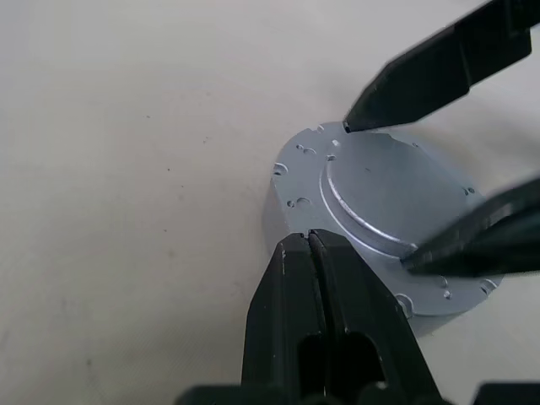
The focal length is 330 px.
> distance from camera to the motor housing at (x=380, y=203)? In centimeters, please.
11.8 centimeters.
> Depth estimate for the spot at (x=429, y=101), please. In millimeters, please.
137 millimeters.
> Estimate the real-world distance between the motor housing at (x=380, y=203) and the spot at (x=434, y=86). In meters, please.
0.057 meters.
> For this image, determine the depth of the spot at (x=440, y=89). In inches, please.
5.3 inches.
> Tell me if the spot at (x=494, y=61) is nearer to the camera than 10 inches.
Yep.
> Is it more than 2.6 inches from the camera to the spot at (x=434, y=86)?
Yep.
